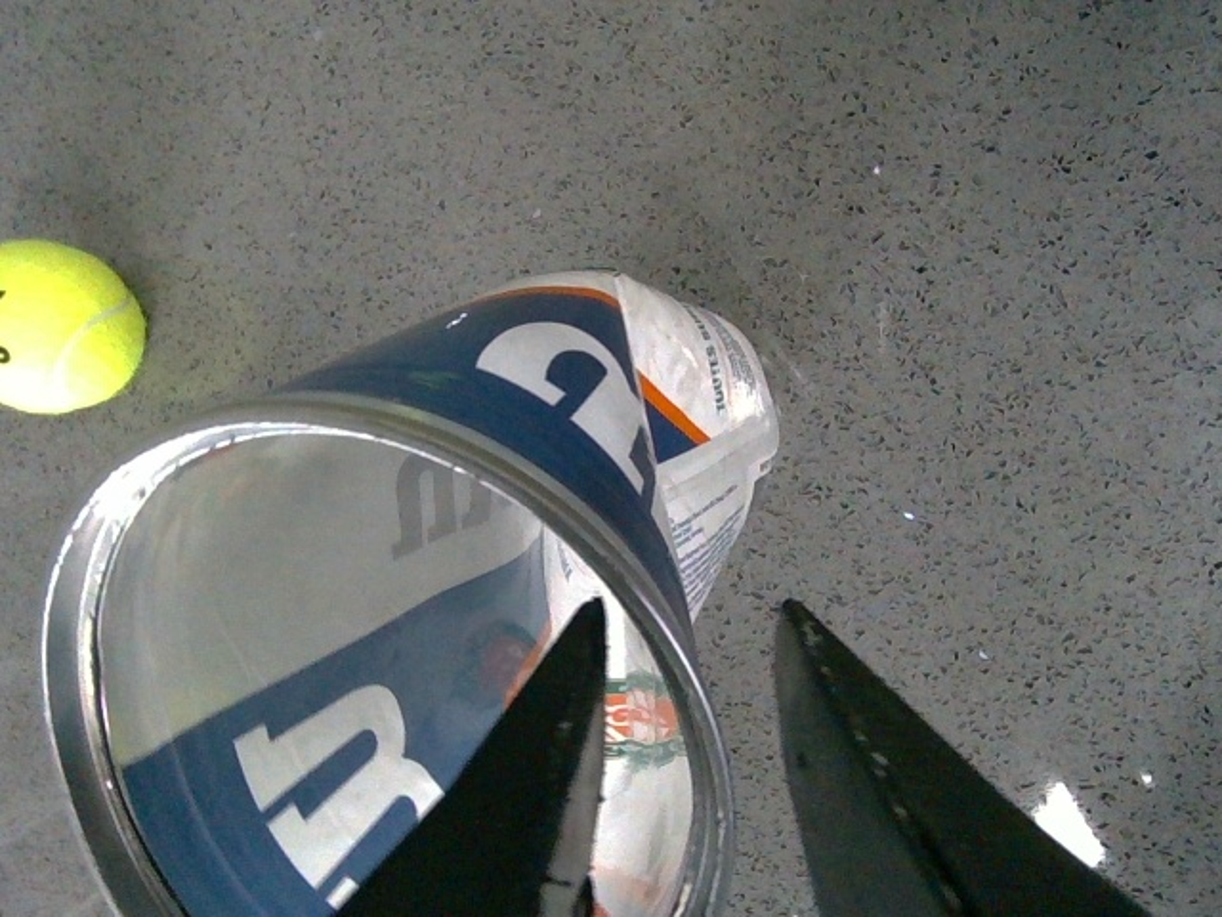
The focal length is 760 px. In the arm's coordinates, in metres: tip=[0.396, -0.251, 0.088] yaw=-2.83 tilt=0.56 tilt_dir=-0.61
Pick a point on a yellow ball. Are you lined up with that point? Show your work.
Yellow ball: at (69, 316)
Going straight down, the gripper lands at: (676, 629)
Error right in the picture ≈ -0.273 m
Error up in the picture ≈ 0.059 m
Picture right, in the arm's axes = (cos(yaw), sin(yaw)) = (cos(-2.83), sin(-2.83)) = (-0.952, -0.307)
Picture up, in the arm's axes = (-sin(yaw), cos(yaw)) = (0.307, -0.952)
Move = error right × picture right + error up × picture up = -0.273 × (-0.952, -0.307) + 0.059 × (0.307, -0.952) = (0.278, 0.028) m
New position = tip + move = (0.396, -0.251) + (0.278, 0.028) = (0.674, -0.223) m
Distance to move = √(0.278² + 0.028²) = 0.279 m
Lined up (within 0.02 m)? 0.279 ≥ 0.02, so no
